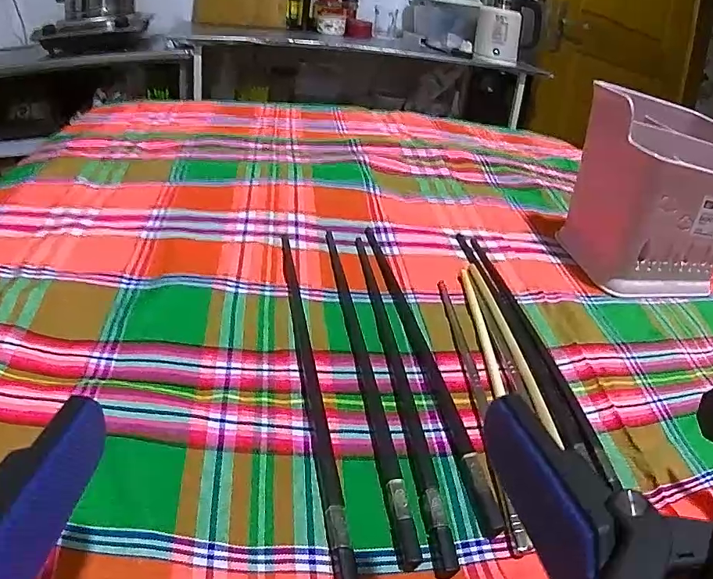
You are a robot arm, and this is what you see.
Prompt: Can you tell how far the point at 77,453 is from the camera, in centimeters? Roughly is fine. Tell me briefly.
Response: Looks like 9 cm.

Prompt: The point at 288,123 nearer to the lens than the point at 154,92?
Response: yes

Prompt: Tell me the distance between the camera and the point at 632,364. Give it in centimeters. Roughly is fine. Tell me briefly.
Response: 26 cm from the camera.

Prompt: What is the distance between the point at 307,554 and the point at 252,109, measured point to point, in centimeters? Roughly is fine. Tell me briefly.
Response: Close to 57 cm.

